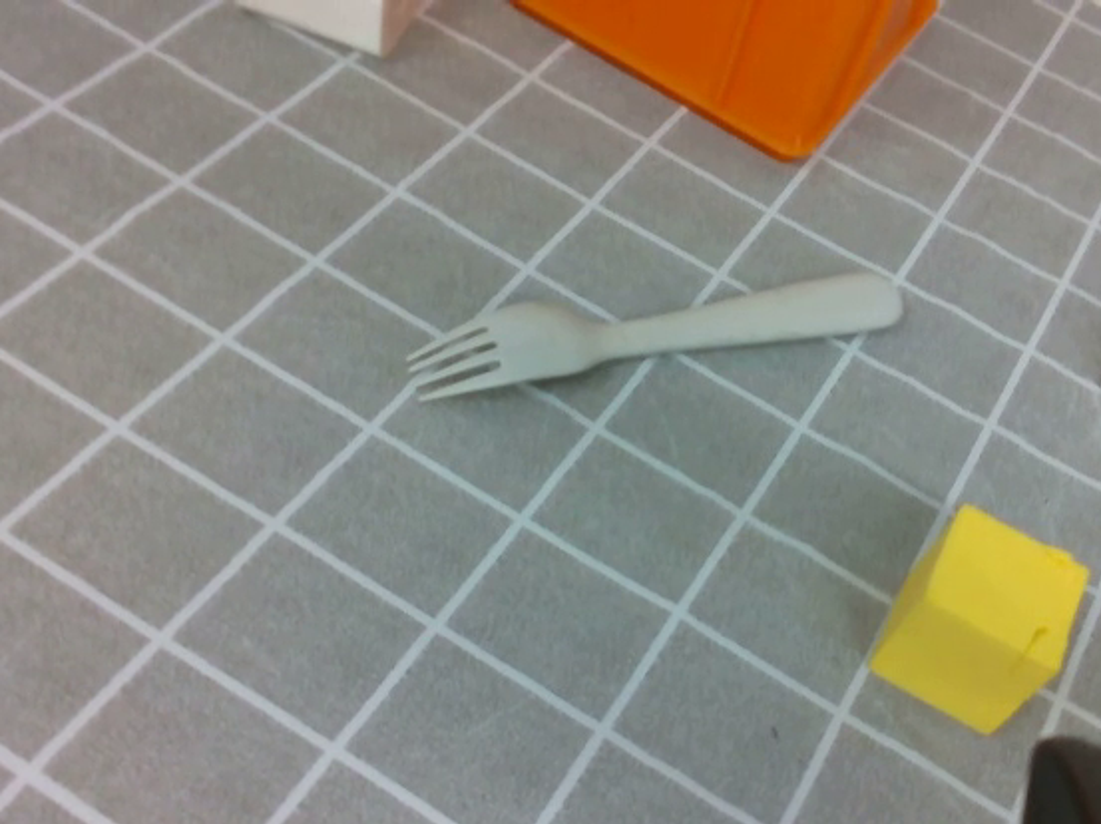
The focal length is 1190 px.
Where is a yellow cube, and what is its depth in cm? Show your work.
Pixel: (982, 618)
Edge pixels: (936, 710), (1030, 538)
Size in the image = √((1030 − 936)² + (710 − 538)²) = 196 px
True size ≈ 4.9 cm
Depth = focal length × true size / size in the image = 1190 × 4.9 / 196 = 29.8 cm
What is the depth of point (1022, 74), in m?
0.472
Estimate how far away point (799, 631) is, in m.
0.312
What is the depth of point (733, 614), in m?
0.311
